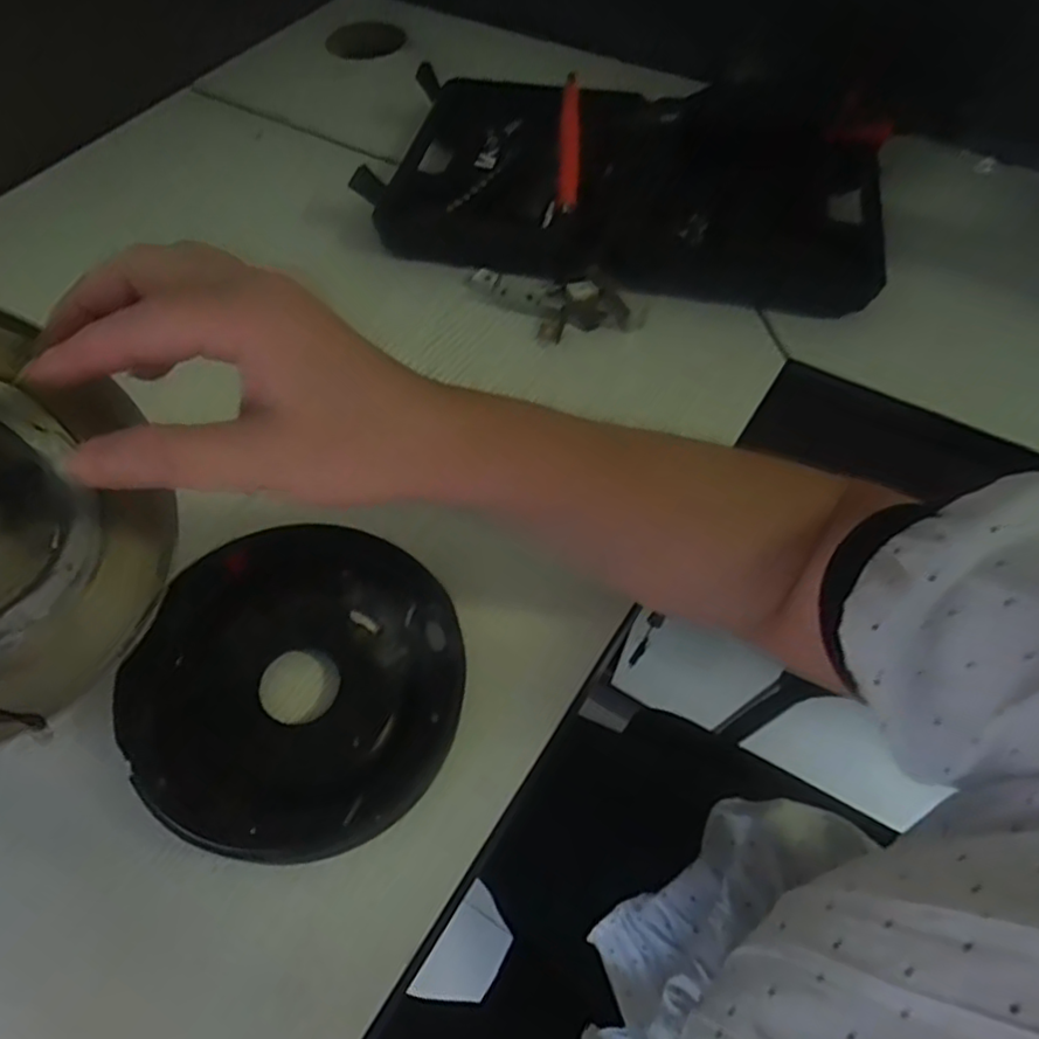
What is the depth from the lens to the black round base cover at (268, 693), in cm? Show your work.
Edge pixels: (113, 693), (464, 693)
True span parallel to the image plane: about 16.7 cm
Span in pixels = 464 - 113 = 351 px
Focal length: about 720 px
Distance = focal length * true span / span in pixels = 720 * 16.7 / 351 = 34.3 cm
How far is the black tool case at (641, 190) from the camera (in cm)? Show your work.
Edge pixels: (354, 172), (883, 245)
True span parallel to the image plane: about 38.6 cm
Span in pixels = sqrt((883 - 354)^2 + (245 - 172)^2) = 534 px
Distance = focal length * true span / span in pixels = 720 * 38.6 / 534 = 52.0 cm
